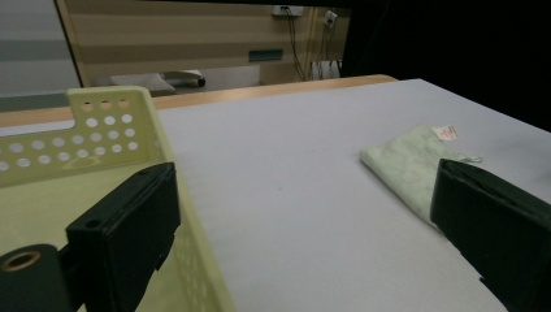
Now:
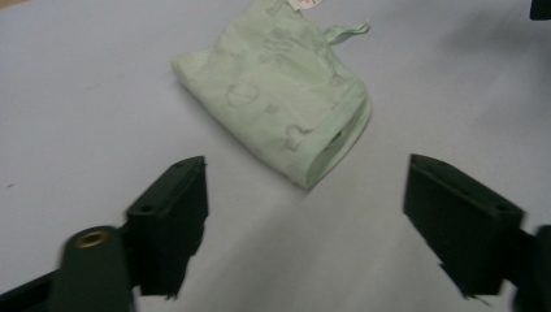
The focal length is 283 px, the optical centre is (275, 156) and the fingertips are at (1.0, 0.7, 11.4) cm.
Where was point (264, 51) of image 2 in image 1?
[418, 157]
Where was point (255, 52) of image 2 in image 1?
[412, 156]
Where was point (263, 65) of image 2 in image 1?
[417, 165]
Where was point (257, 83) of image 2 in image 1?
[418, 173]
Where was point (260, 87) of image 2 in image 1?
[420, 176]
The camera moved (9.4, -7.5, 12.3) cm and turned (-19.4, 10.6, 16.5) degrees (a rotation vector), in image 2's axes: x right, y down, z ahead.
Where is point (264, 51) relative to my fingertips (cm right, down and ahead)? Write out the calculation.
Match in image 1: (418, 157)
Lens distortion: small
Corrected for the turn = (418, 157) rotated by (19.4, -10.6, -16.5) degrees = (347, 27)
Shift in x = 347 - 264 = 83 px
Pixels from centre = 347 - 275 = 72 px
Depth = (focal length × move right - pixels from centre × move ahead) / shift = (283 × 9.4 - 72 × 12.3) / 83 = (2660.2 - 885.6) / 83 = 1774.6 / 83 = 21.4 cm
Right of the camera = (x - centre x) × depth / focal length = (264 - 275) × 21.4 / 283 = -0.8 cm
Down from the camera = (y - centre y) × depth / focal length = (51 - 156) × 21.4 / 283 = -7.9 cm
From the fingertips = (right, down, depth) - fingertips = (-0.8, -7.9, 21.4) - (1.0, 0.7, 11.4) = (-1.8, -8.6, 10.0) cm
Between the fingers? no
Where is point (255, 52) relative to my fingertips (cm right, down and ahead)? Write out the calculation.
Match in image 1: (412, 156)
Lens distortion: small
Corrected for the turn = (412, 156) rotated by (19.4, -10.6, -16.5) degrees = (341, 28)
Shift in x = 341 - 255 = 86 px
Pixels from centre = 341 - 275 = 66 px
Depth = (focal length × move right - pixels from centre × move ahead) / shift = (283 × 9.4 - 66 × 12.3) / 86 = (2660.2 - 811.8) / 86 = 1848.4 / 86 = 21.5 cm
Right of the camera = (x - centre x) × depth / focal length = (255 - 275) × 21.5 / 283 = -1.5 cm
Down from the camera = (y - centre y) × depth / focal length = (52 - 156) × 21.5 / 283 = -7.9 cm
From the fingertips = (right, down, depth) - fingertips = (-1.5, -7.9, 21.5) - (1.0, 0.7, 11.4) = (-2.5, -8.6, 10.1) cm
Between the fingers? no
